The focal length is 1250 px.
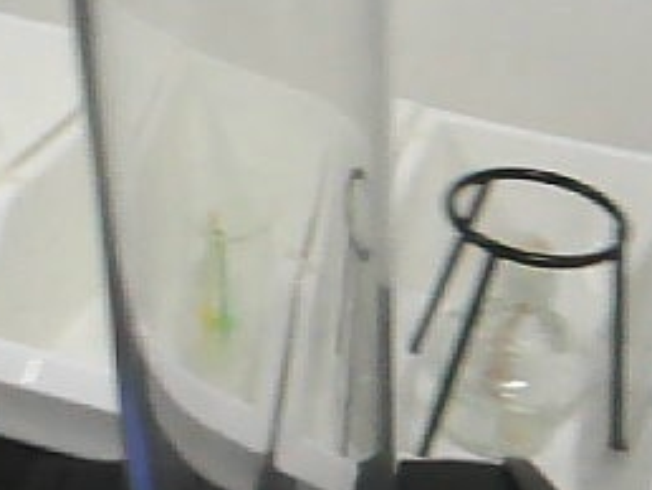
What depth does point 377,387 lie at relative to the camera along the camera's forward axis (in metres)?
0.105

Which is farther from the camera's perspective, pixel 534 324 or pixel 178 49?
pixel 534 324

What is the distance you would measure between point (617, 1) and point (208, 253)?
0.619 meters

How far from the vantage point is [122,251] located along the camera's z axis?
9.8 centimetres

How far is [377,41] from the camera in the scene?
103mm

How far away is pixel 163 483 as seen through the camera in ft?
0.316

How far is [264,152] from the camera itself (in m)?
0.098

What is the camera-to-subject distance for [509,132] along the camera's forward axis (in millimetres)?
658

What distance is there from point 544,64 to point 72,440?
33.8 centimetres

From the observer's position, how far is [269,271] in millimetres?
101

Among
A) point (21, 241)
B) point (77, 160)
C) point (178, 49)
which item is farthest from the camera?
point (77, 160)

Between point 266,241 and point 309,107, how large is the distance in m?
0.012

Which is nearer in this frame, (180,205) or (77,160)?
(180,205)

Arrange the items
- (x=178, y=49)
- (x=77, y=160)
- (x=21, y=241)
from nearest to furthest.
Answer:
(x=178, y=49) < (x=21, y=241) < (x=77, y=160)

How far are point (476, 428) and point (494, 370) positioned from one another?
0.030 m

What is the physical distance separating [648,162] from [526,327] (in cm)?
13.0

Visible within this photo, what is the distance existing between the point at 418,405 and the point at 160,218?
486 millimetres

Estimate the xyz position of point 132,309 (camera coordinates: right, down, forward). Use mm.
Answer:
(-15, 5, 97)

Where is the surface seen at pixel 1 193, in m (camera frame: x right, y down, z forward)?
(-0.142, -0.023, 0.543)

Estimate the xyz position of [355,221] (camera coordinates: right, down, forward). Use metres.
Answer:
(0.002, -0.002, 0.103)

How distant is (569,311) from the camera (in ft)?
1.902

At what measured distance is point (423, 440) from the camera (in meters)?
0.547

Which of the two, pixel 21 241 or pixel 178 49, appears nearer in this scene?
pixel 178 49
